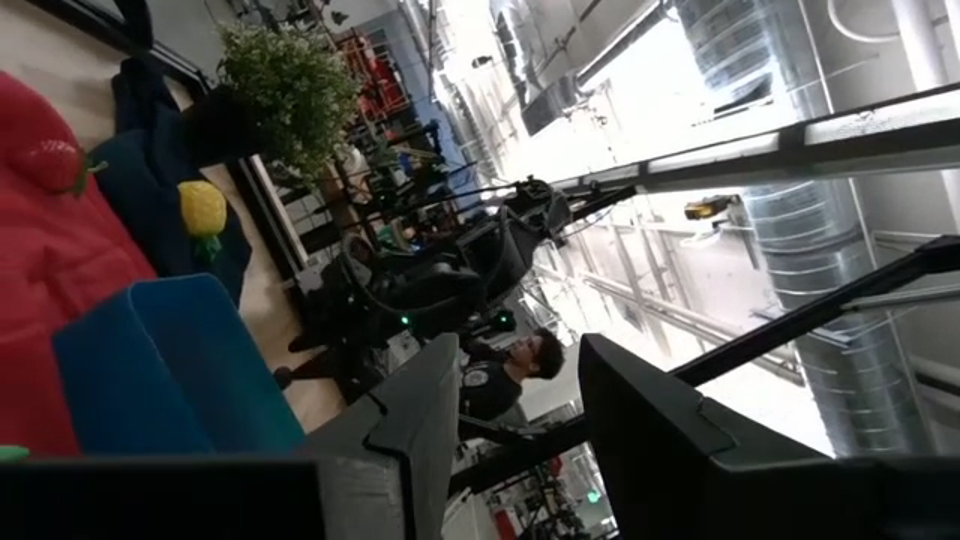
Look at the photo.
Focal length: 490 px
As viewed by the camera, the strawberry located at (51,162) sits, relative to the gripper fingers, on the left.
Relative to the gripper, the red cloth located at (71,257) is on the left.
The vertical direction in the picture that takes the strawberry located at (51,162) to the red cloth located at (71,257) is down.
